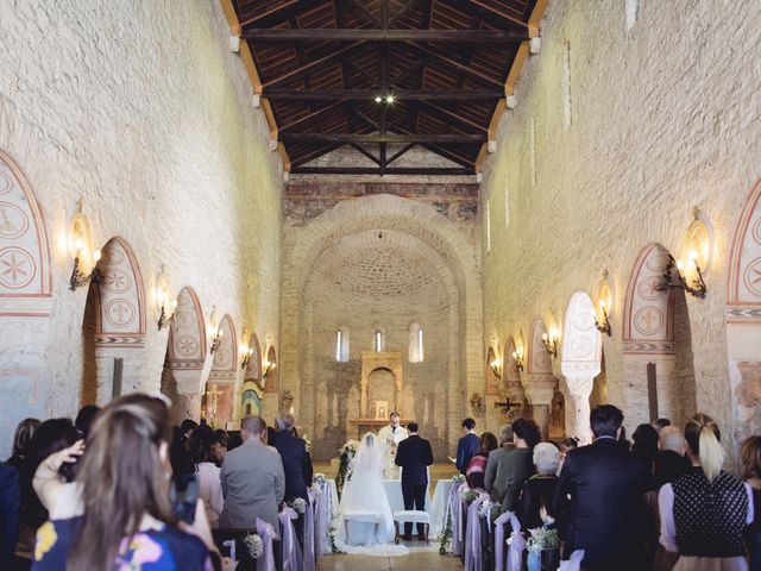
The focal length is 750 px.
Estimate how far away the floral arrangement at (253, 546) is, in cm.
519.1
